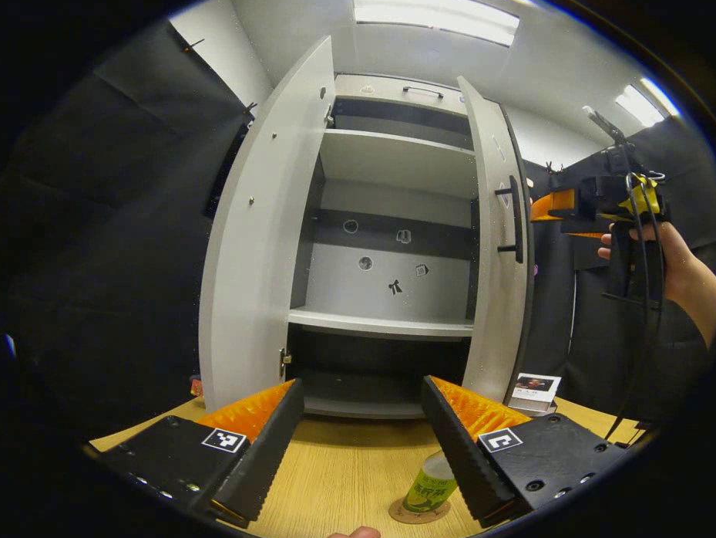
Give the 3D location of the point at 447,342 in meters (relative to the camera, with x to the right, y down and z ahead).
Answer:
(0.267, 0.249, 0.675)

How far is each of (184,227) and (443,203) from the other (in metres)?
0.94

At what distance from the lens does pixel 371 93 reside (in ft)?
1.66

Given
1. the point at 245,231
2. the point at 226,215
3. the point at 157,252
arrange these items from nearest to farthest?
the point at 226,215 < the point at 245,231 < the point at 157,252

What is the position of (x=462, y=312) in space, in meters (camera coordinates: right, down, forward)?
(0.327, 0.153, 0.710)

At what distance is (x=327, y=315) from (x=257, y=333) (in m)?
0.25

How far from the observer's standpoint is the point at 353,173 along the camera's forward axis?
67.4 cm

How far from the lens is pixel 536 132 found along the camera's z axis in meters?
1.00

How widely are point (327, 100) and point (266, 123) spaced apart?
35.2cm

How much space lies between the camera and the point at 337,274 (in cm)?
70.5

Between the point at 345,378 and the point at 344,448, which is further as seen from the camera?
the point at 345,378

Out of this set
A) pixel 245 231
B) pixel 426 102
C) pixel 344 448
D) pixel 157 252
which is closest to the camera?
pixel 245 231

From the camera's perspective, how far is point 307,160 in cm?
39.7

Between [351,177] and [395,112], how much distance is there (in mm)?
264

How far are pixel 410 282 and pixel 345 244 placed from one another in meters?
0.23

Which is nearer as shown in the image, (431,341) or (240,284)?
(240,284)

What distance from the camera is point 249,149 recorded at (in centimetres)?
18.4

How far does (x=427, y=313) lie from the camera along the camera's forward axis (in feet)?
2.32

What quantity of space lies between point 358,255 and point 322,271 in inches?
4.61

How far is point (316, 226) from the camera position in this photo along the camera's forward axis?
0.71m

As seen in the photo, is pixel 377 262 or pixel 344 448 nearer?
pixel 344 448

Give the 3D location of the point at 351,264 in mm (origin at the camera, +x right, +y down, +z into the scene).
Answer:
(-20, -15, 707)

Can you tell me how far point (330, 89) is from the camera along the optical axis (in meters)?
0.43
